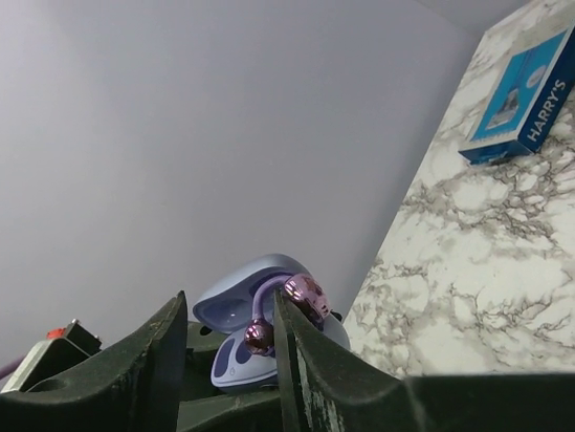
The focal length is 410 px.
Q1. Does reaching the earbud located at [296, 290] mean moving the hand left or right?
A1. Right, no doubt.

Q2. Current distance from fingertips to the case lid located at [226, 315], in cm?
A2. roughly 3.6 centimetres

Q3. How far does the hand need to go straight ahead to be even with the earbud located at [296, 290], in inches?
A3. Around 0.4 inches to go.

